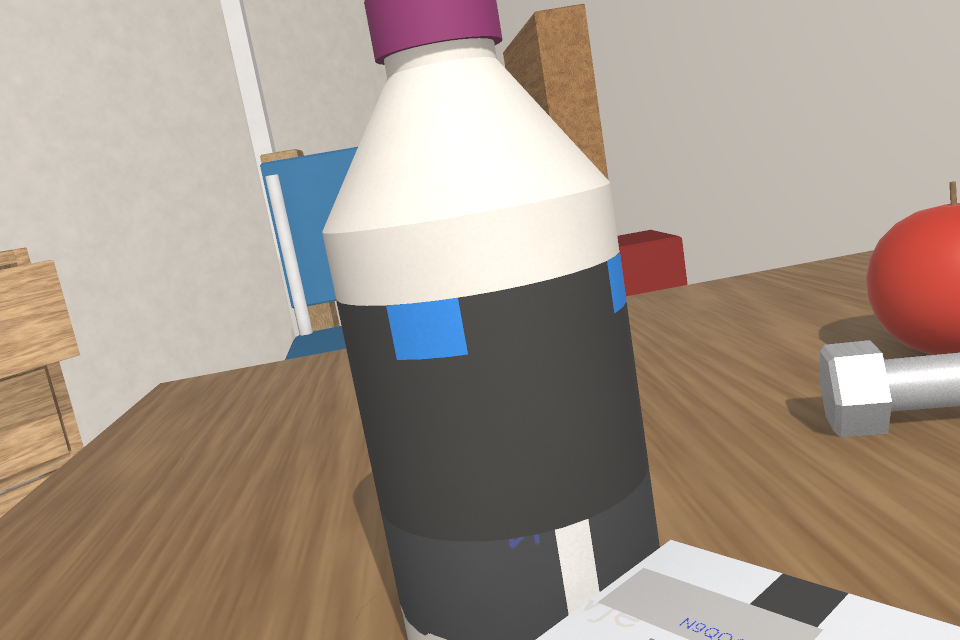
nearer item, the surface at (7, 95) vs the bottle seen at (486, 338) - The bottle seen at (486, 338).
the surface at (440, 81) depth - 17 centimeters.
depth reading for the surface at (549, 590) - 17 centimeters.
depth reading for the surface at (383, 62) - 18 centimeters.
